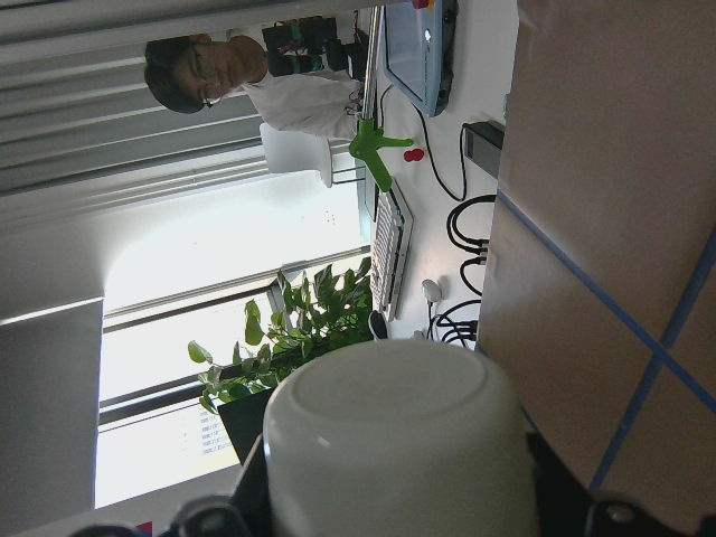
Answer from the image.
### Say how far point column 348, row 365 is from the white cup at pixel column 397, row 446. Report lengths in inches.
1.4 in.

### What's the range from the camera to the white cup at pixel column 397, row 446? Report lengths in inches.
3.8 in.

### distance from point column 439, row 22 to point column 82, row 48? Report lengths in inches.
19.2 in.

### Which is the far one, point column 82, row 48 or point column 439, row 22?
Point column 439, row 22.

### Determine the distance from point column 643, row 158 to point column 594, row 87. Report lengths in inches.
2.7 in.

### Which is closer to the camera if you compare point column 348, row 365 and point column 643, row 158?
Point column 348, row 365.

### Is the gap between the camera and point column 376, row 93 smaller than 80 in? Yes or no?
Yes.

